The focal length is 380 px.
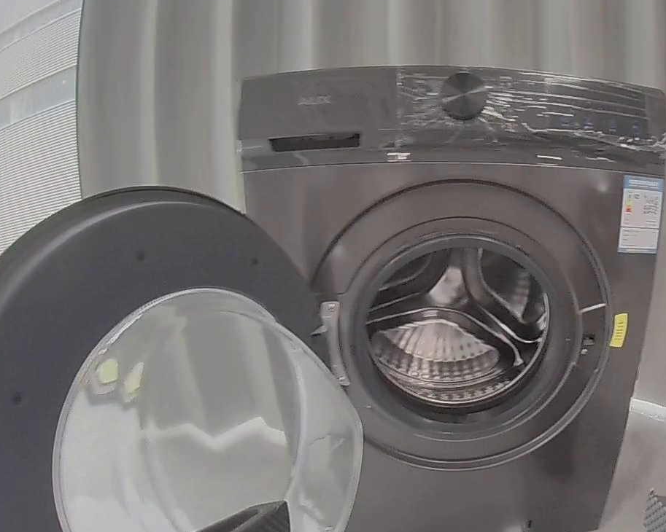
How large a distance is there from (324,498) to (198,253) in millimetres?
287

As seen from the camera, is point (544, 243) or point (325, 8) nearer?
point (544, 243)

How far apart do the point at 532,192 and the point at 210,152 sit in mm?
750

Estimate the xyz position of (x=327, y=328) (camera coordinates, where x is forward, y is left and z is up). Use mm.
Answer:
(542, 10, -87)

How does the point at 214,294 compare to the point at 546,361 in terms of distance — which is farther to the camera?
the point at 546,361

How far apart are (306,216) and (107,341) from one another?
305 mm

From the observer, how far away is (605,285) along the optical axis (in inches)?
17.10

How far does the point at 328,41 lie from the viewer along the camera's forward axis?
85.1 cm

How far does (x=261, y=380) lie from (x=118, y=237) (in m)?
0.191

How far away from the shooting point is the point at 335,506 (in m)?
0.366

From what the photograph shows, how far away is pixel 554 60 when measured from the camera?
750 millimetres

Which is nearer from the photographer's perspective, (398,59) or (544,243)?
(544,243)

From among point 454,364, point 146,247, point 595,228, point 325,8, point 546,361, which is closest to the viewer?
point 146,247

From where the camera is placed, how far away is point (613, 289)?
432 millimetres

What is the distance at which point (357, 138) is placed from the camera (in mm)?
471

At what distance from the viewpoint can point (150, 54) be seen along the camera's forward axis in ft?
2.936

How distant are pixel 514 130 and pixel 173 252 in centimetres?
39.0

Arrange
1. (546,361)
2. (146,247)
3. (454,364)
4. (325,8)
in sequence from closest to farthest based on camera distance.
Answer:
(146,247) < (546,361) < (454,364) < (325,8)

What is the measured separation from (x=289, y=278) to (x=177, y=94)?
2.349ft

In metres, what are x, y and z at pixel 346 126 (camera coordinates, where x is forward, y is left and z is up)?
(0.465, -0.011, 0.171)

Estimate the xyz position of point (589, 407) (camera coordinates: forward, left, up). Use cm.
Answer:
(47.1, -39.1, -22.0)

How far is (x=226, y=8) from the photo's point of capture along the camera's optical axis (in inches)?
33.35

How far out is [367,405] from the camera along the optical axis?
0.560m
